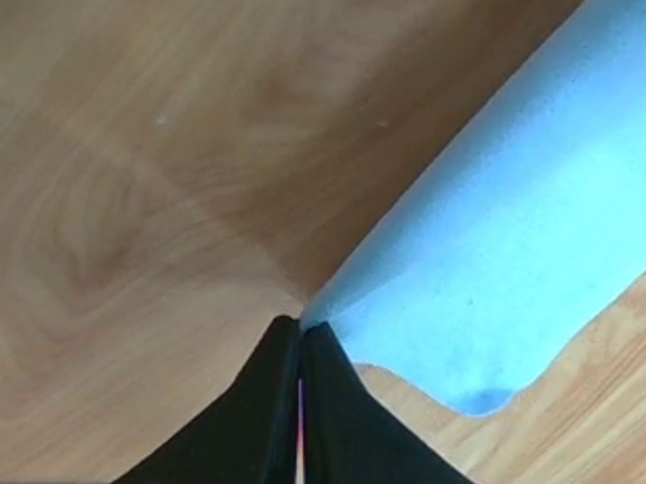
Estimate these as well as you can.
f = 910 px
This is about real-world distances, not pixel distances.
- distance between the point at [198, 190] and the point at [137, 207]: 1.0 centimeters.
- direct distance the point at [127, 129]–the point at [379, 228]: 4.5 centimeters.
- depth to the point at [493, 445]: 19.8 centimeters.
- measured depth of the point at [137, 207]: 14.9 centimeters.
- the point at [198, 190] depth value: 15.0 centimeters.
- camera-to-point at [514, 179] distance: 15.1 centimeters.
